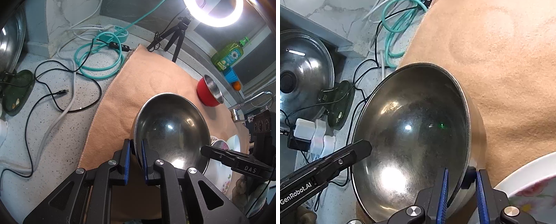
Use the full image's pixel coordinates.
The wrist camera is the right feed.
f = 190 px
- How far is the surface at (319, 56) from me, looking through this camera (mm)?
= 529
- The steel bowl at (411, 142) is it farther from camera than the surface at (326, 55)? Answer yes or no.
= no
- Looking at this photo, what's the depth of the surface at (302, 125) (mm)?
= 424
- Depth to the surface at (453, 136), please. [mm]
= 159
